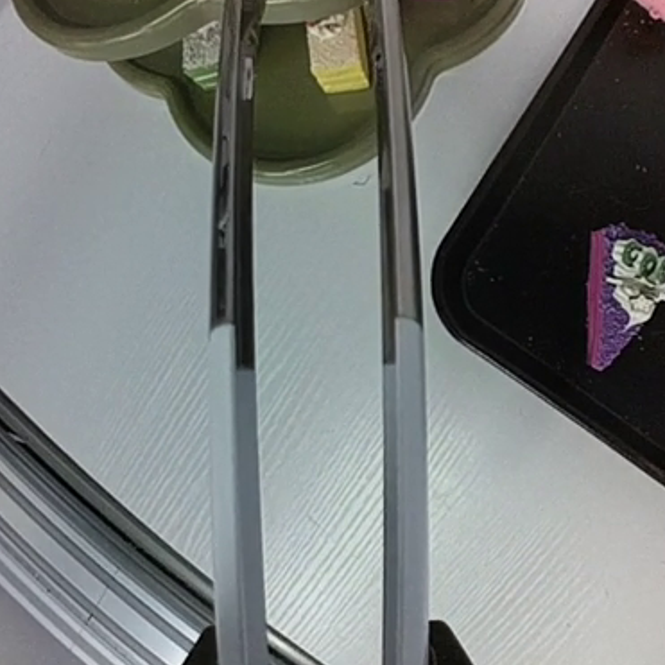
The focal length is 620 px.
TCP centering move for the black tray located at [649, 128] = Right by 18.1 centimeters / up by 6.1 centimeters.
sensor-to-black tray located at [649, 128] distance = 30.0 centimeters.
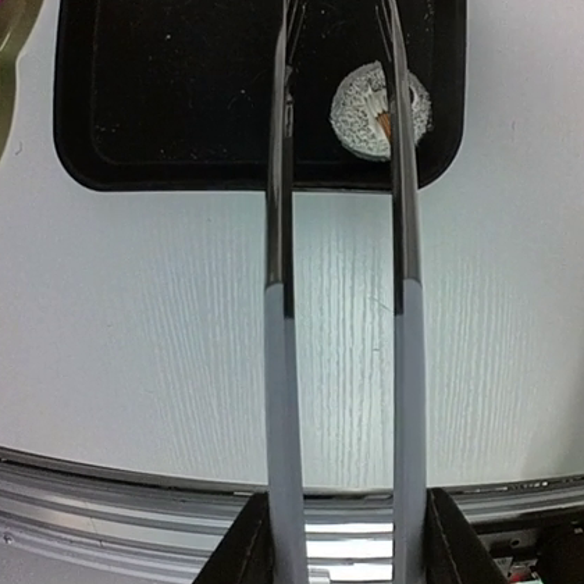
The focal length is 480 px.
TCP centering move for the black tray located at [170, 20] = Left by 10.8 centimeters / up by 11.4 centimeters.
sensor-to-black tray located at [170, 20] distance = 25.0 centimeters.
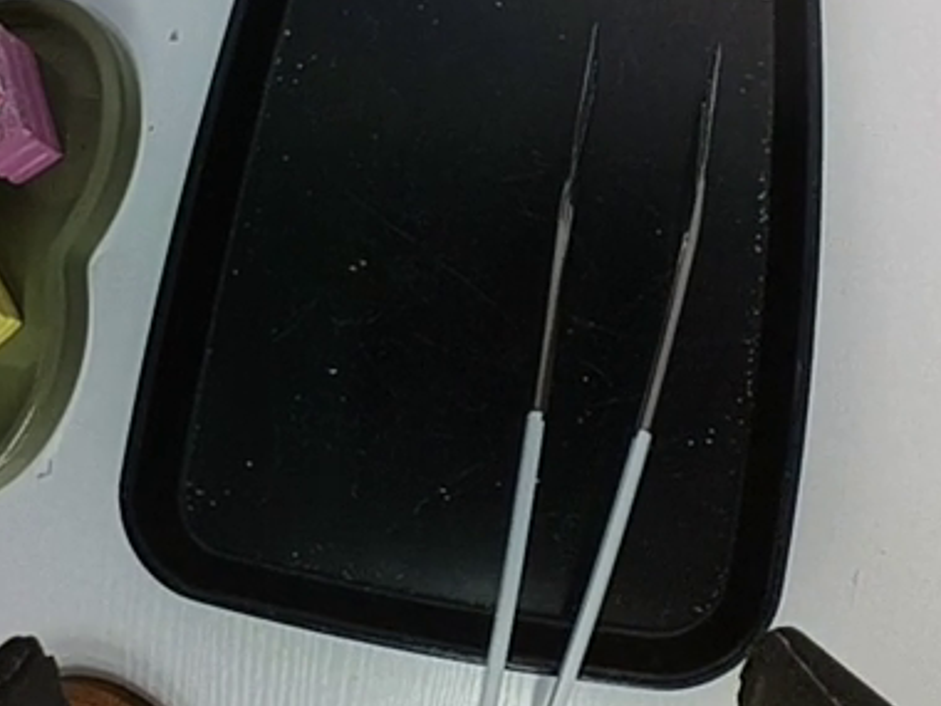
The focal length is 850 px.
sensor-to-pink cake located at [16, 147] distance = 33.8 centimeters.
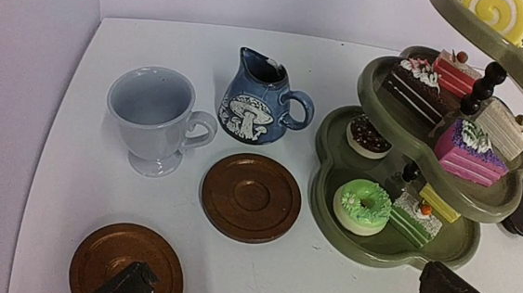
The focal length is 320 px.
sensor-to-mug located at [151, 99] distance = 32.1 centimeters.
